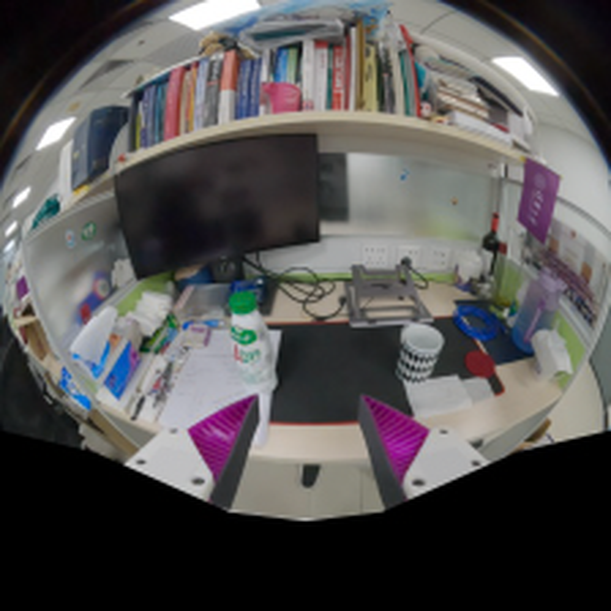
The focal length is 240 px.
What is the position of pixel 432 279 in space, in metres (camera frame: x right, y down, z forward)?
(0.444, -0.087, 0.760)

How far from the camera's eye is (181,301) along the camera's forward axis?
0.623 meters

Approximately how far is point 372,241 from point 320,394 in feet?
1.643

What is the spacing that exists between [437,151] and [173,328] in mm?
952

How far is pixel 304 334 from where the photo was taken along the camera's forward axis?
579 mm

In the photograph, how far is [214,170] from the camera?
0.493 metres

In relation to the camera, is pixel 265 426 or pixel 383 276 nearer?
pixel 265 426

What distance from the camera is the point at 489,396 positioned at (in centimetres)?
35.2

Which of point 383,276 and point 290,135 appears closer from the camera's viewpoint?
point 290,135

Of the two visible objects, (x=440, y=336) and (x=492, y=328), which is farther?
(x=492, y=328)

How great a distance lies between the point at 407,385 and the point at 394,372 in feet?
0.148

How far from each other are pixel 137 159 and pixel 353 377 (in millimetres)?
718

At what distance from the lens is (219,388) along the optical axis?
0.439 meters

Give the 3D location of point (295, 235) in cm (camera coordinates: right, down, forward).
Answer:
(-3.2, -19.3, 65.7)

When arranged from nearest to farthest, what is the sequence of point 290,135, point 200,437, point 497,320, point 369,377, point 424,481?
1. point 424,481
2. point 200,437
3. point 369,377
4. point 290,135
5. point 497,320

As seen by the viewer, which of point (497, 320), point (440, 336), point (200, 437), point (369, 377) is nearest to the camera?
point (200, 437)

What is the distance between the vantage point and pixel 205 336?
0.557m

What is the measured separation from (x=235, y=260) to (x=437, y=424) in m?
0.685

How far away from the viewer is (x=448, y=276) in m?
0.752

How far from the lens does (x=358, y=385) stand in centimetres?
43.7

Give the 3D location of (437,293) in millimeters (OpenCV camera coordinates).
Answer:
(432, -36, 704)

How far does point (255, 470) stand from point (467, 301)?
1.254 m

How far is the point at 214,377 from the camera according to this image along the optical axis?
464mm
